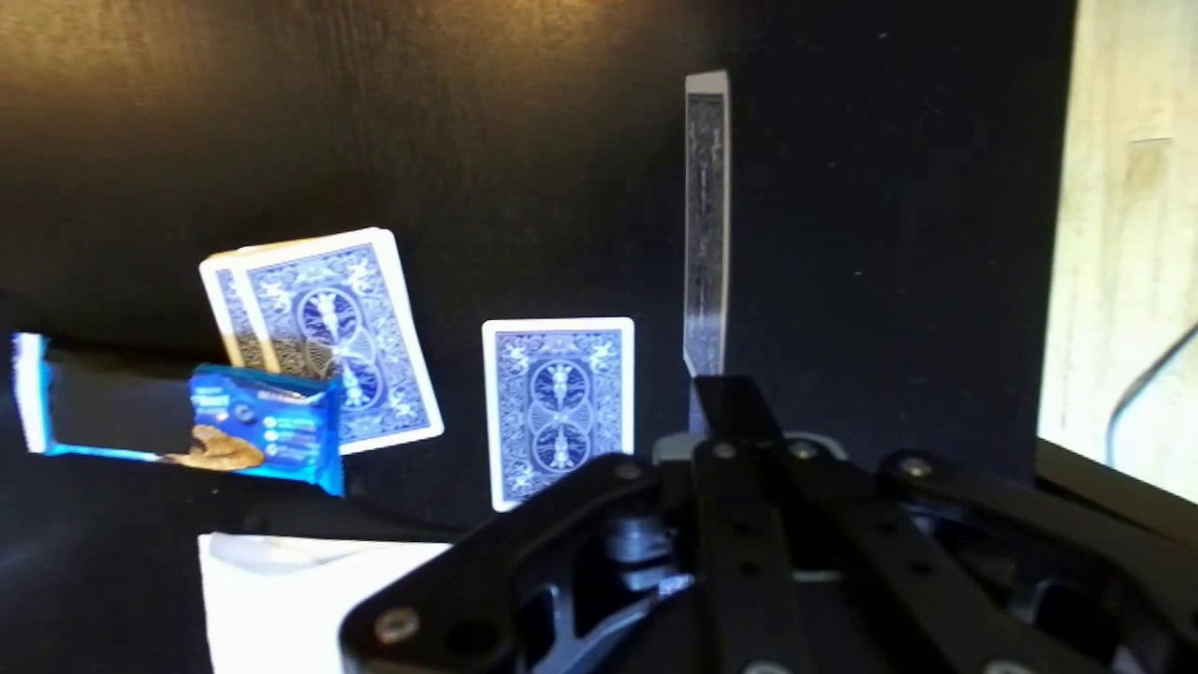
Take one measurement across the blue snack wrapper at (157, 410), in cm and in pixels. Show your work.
Actual size ≈ 14.0 cm
Opposite edges: (15, 391), (337, 436)
Apparent size = √((337 − 15)² + (436 − 391)²) = 325 px
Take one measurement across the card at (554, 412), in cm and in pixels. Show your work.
Actual size ≈ 6.6 cm
Opposite edges: (487, 416), (633, 408)
Apparent size = √((633 − 487)² + (416 − 408)²) = 146 px
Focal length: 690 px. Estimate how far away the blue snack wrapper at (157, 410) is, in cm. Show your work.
Distance from the camera = focal length × actual size ÷ apparent size = 690 × 14.0 ÷ 325 = 29.7 cm
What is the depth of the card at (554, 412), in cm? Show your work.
Distance from the camera = focal length × actual size ÷ apparent size = 690 × 6.6 ÷ 146 = 31.2 cm
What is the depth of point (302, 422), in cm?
28.5
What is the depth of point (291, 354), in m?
0.292
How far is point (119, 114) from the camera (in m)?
0.273
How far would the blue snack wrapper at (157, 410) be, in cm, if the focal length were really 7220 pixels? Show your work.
Distance from the camera = focal length × actual size ÷ apparent size = 7220 × 14.0 ÷ 325 = 311.0 cm
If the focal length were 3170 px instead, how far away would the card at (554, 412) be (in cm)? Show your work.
Distance from the camera = focal length × actual size ÷ apparent size = 3170 × 6.6 ÷ 146 = 143.3 cm
